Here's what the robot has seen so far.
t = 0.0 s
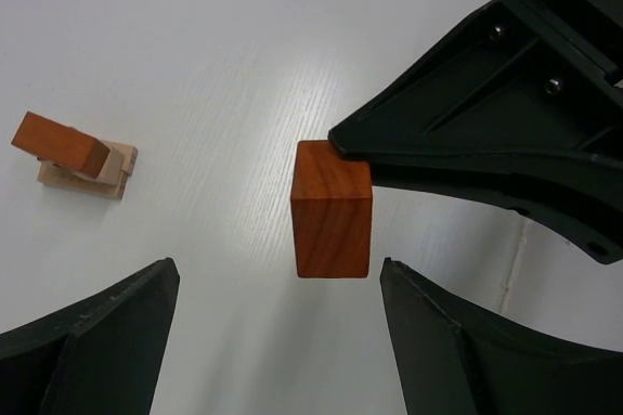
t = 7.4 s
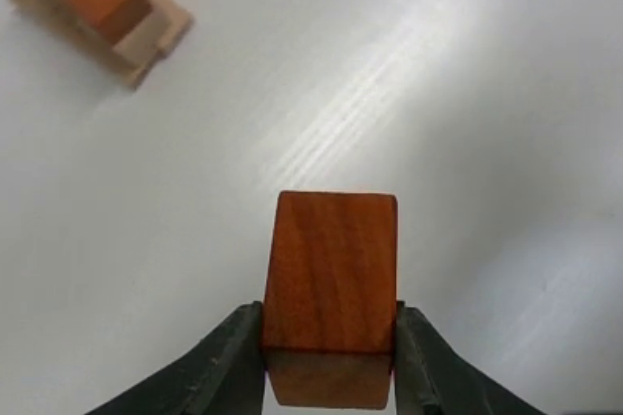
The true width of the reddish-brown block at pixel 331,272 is 0.028 m.
